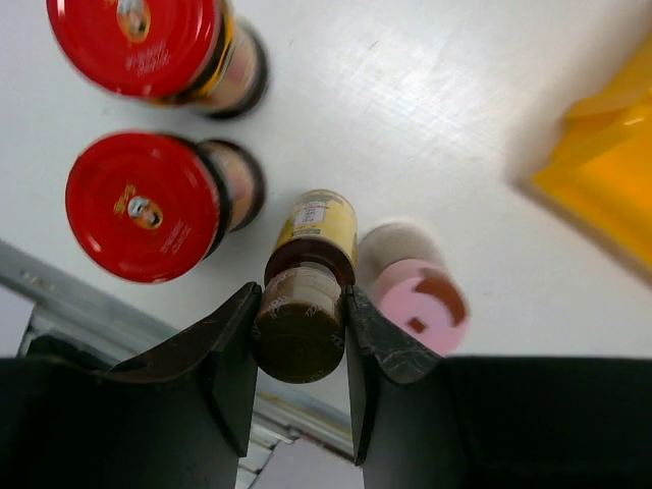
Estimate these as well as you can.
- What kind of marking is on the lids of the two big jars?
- Each lid has a small round portrait of a person with some lettering around it.
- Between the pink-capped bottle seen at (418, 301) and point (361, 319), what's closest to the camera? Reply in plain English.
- The closer one is point (361, 319).
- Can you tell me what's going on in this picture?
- A black gripper is closing around a small bottle on a pale surface, with two jars, another small container and a yellow package nearby.
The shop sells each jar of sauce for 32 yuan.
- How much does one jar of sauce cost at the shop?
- One jar of sauce costs 32 yuan.
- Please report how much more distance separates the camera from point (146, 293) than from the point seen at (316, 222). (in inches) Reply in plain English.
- Around 5.8 in deeper.
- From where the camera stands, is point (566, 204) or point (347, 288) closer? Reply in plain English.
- Point (347, 288), it seems.
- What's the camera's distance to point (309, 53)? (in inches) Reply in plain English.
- 10.8 in, roughly.
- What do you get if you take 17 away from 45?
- Taking 17 away from 45 leaves 28.
